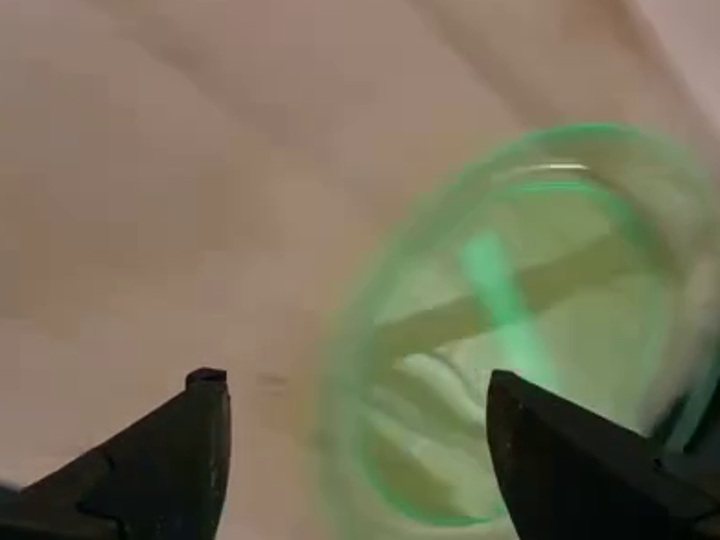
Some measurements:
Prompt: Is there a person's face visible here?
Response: No, there is no face in view.

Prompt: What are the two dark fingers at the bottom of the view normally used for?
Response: Gripping and picking up objects

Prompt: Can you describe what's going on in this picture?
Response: A see-through green round container or dish sits on a pale, wood-toned surface, blurred as if the camera were moving. Two dark gripper fingers reach in from the bottom edge, one of them overlapping the green item.

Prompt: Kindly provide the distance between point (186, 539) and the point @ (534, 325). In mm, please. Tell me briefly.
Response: About 138 mm.

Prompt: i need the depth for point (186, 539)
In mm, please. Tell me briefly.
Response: Looks like 76 mm.

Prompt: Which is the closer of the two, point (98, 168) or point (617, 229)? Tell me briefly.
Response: Point (98, 168) is closer to the camera.

